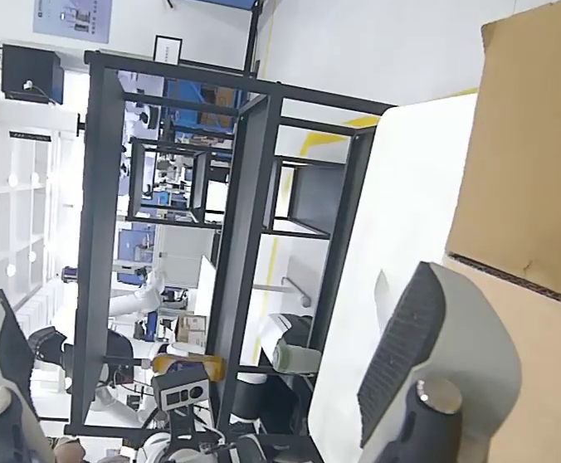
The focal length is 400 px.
1. In three-dimensional space, how far apart are pixel (37, 66) and pixel (246, 278)?
About 3329 millimeters
2. Of the two, pixel (92, 180) and pixel (37, 66), which one is farther back?
Pixel (37, 66)
3. How much distance separates the camera from pixel (19, 80)?
About 3126 millimeters
4. Find the distance between pixel (246, 278) and the camera.
About 838 millimeters
5. Estimate the distance from the camera to pixel (9, 328).
About 93 millimeters
6. Determine the distance from pixel (431, 143) to pixel (19, 80).
About 3699 millimeters
7. At what distance from the camera does pixel (367, 294) appear?
About 649 millimeters
